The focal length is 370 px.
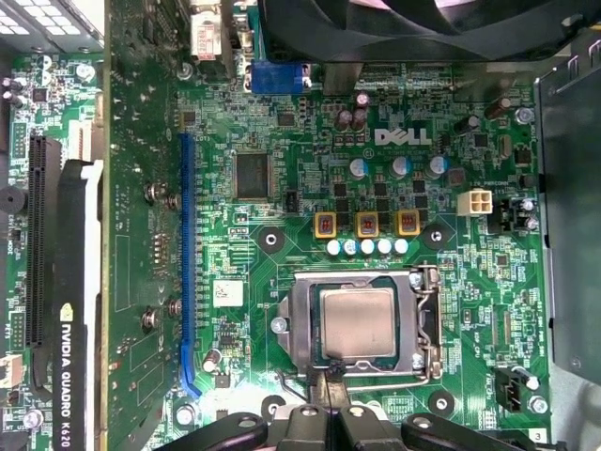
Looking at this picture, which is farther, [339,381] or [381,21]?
[339,381]

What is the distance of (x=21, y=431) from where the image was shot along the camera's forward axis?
16.0 centimetres

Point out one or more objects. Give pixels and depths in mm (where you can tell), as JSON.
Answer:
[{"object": "fan", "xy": [423, 27], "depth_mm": 114}, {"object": "thin wire lever", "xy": [393, 385]}, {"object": "green motherboard", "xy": [282, 141], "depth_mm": 170}, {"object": "cpu", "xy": [357, 322], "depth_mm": 161}, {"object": "graphics card", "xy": [76, 311], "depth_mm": 95}]

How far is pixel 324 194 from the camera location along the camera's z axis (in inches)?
6.66

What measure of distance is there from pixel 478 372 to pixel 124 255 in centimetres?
15.5

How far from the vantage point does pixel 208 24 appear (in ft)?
0.483

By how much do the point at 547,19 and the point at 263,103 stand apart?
0.359ft

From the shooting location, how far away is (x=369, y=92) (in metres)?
0.172

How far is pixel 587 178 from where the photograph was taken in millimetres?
154

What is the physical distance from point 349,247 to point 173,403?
0.340 ft

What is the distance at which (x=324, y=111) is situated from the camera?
6.76 inches

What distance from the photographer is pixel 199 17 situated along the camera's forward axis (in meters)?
0.147

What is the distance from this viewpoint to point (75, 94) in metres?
0.170

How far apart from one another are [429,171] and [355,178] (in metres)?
0.033

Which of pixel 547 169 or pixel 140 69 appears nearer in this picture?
pixel 140 69

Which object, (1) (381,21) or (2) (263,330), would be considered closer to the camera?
(1) (381,21)

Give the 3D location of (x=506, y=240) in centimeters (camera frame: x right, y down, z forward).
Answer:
(9.5, 0.4, 17.0)

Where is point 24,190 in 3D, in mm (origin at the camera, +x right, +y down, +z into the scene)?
(-120, -18, 162)
